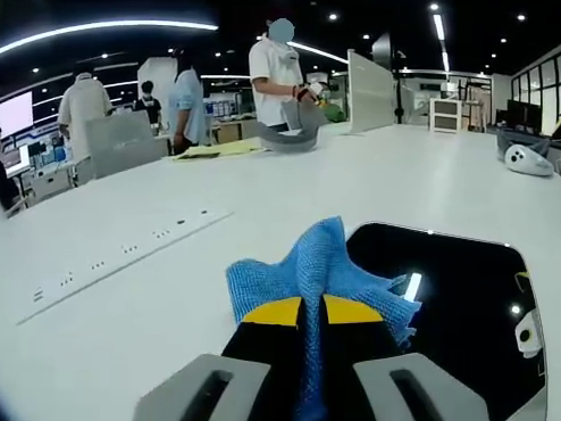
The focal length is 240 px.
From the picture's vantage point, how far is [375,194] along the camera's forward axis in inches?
11.71

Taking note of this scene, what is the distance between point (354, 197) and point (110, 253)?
0.299 metres

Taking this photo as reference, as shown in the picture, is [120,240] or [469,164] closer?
[120,240]

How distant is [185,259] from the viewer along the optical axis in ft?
0.646

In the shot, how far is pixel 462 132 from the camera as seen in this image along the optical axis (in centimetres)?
100.9

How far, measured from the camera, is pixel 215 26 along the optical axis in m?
3.227

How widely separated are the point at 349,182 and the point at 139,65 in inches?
257.42

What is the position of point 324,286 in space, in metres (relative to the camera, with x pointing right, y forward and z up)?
(0.024, 0.128, -0.042)

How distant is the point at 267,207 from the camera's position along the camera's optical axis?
0.954ft

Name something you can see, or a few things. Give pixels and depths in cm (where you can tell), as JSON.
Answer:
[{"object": "blue cleaning cloth", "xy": [320, 273], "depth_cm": 13.1}, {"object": "long white power strip", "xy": [116, 259], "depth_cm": 19.7}, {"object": "white table", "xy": [157, 290], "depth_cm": 15.9}, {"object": "dark flat mirror", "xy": [462, 306]}]

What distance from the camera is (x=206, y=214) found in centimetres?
28.6

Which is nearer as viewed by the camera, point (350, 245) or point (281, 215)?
point (350, 245)

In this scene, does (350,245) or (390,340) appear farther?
(350,245)

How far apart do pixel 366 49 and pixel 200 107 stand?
5192 millimetres

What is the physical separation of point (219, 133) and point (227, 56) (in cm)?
237.3

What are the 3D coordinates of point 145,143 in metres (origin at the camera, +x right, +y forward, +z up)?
(-0.853, 1.290, 0.393)

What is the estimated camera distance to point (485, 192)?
0.839 feet

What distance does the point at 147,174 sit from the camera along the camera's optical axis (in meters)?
0.560
